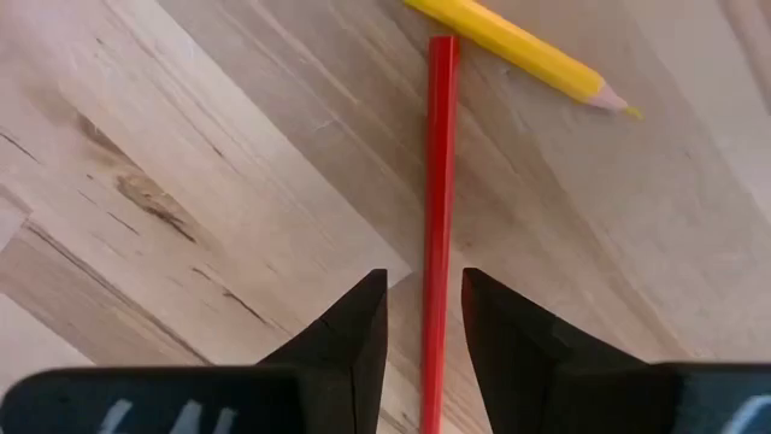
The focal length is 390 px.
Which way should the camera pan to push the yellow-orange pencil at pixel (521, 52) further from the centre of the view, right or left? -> Left
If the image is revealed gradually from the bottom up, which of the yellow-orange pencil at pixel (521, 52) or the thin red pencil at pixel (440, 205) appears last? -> The yellow-orange pencil
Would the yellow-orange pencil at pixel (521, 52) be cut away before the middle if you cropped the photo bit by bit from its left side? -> No
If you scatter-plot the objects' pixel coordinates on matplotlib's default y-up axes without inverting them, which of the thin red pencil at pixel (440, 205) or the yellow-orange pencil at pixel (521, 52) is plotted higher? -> The thin red pencil
